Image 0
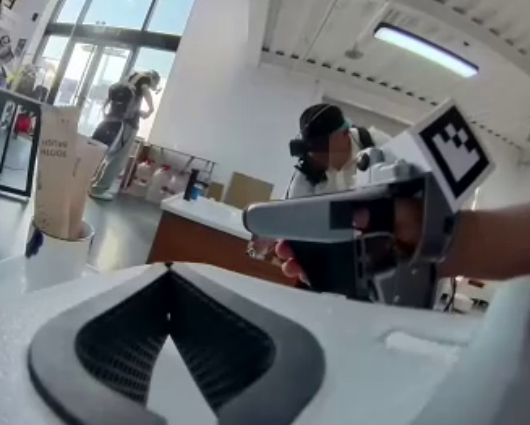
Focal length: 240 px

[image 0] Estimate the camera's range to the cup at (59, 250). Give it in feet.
0.7ft from the camera.
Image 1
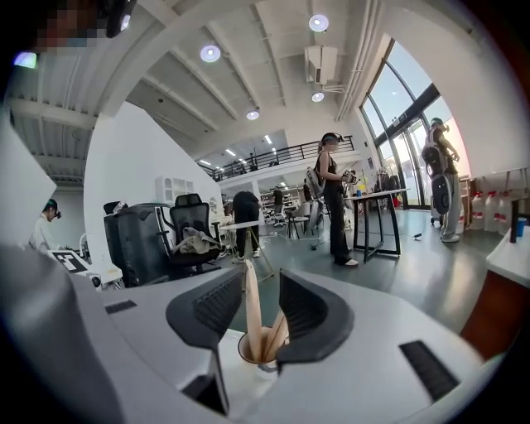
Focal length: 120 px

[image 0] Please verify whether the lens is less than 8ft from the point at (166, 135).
no
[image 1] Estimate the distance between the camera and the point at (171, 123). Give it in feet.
Maybe 16.0ft.
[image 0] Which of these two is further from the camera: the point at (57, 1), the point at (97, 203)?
That would be the point at (57, 1).
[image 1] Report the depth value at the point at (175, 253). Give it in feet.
It's about 3.9ft away.
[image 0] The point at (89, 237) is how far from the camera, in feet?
The depth is 0.8ft.
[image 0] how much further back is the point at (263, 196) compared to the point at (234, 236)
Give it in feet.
Estimated 8.6ft.
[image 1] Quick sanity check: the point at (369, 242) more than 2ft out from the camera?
yes
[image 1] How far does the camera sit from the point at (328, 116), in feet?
It's about 16.7ft away.
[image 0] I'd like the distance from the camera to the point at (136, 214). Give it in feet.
I'd estimate 7.5ft.
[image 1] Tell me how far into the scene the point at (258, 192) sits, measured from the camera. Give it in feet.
Roughly 20.8ft.
